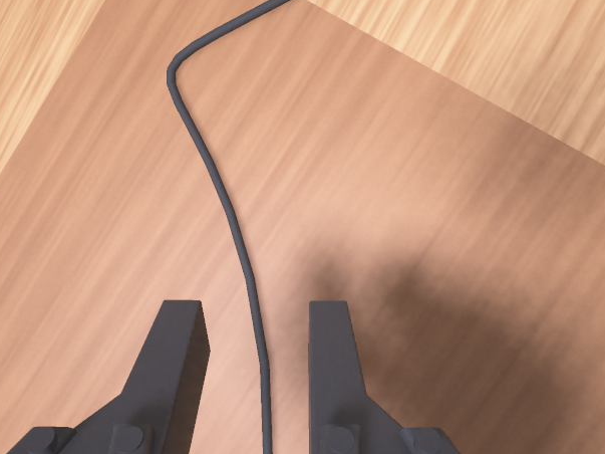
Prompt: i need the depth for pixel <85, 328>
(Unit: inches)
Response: about 8.0 in

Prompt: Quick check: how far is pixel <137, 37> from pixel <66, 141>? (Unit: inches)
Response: about 2.3 in

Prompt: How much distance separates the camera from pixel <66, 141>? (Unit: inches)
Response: about 8.3 in

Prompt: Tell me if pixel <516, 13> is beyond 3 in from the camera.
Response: yes

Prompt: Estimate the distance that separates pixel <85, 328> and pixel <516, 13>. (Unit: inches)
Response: about 9.0 in

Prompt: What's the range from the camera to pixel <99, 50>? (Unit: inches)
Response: about 8.3 in

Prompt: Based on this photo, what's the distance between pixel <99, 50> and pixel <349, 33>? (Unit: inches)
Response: about 4.7 in

